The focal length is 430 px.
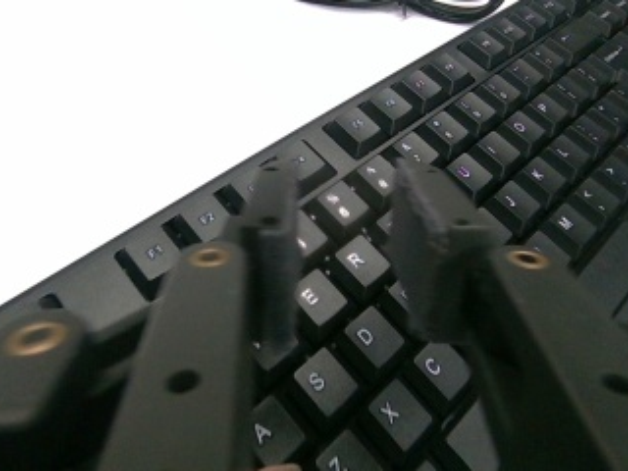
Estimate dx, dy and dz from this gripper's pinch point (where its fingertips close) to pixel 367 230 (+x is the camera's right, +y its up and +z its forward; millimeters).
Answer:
(12, -3, 33)

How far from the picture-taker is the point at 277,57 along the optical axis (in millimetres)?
205

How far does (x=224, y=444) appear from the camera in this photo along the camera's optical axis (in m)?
0.046

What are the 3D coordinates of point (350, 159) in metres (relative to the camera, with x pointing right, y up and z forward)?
(0.013, 0.027, 0.154)

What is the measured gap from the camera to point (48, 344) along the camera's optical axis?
0.197 ft

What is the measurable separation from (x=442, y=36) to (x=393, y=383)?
0.195 metres

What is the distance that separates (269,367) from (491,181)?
103 millimetres

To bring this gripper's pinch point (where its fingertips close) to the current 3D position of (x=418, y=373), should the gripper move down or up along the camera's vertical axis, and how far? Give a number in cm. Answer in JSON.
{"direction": "down", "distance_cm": 4.3}

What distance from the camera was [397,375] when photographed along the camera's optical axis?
0.386 feet

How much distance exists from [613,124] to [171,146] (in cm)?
18.4

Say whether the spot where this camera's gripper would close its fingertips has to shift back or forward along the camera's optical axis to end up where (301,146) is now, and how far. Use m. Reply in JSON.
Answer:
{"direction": "forward", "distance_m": 0.043}

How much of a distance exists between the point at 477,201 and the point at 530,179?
0.079 ft

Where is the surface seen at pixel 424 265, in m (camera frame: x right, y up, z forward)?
(0.023, -0.006, 0.087)

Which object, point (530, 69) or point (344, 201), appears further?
point (530, 69)

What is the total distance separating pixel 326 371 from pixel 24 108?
0.519ft

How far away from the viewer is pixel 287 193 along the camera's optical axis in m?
0.095

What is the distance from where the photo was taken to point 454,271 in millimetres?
81

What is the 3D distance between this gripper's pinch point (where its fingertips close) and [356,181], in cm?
4.5

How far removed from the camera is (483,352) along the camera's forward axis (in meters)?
0.077

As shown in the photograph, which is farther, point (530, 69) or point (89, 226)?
point (530, 69)

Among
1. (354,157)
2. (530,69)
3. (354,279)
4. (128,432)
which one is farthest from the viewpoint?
(530,69)

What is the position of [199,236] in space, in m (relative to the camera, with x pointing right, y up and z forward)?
(-0.035, 0.000, 0.129)

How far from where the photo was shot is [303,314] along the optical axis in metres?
0.122

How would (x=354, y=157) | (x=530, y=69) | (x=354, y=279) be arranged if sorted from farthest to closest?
(x=530, y=69) > (x=354, y=157) > (x=354, y=279)

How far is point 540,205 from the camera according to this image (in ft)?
0.495

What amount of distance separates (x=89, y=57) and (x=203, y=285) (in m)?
0.169

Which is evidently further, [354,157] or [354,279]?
[354,157]
